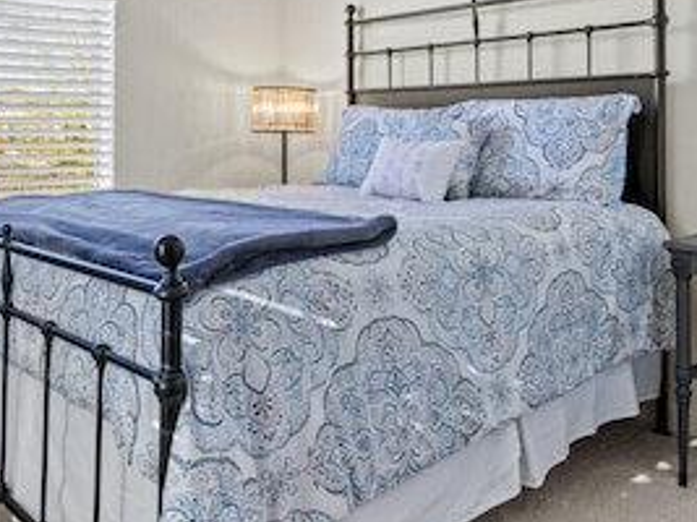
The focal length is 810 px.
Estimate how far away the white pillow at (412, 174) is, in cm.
309.0
